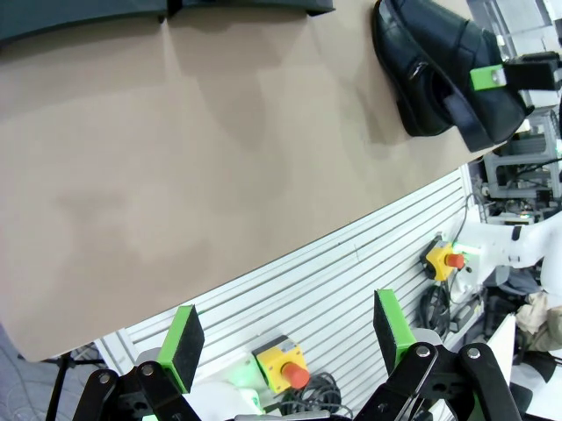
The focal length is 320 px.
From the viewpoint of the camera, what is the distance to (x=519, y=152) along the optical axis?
219.8 centimetres

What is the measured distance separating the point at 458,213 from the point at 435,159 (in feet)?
1.224

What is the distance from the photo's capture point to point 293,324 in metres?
0.596

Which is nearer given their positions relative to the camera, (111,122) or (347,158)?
(111,122)

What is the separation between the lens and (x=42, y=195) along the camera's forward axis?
27.4 cm

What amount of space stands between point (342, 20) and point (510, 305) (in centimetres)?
282.9

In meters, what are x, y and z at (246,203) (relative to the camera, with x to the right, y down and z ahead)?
(-0.046, -0.016, 0.392)

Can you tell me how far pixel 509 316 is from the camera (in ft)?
3.089

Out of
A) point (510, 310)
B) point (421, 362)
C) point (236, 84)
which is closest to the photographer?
point (421, 362)

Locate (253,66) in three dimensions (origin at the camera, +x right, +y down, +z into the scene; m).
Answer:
(-0.040, -0.198, 0.388)

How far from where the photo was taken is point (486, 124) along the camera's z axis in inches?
11.83

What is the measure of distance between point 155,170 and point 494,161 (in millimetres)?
2573

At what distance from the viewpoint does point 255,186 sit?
1.304 feet

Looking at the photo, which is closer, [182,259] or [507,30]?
[182,259]

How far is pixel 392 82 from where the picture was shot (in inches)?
20.28

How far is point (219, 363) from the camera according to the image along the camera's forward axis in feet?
1.712

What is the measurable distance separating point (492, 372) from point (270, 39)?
0.445 metres
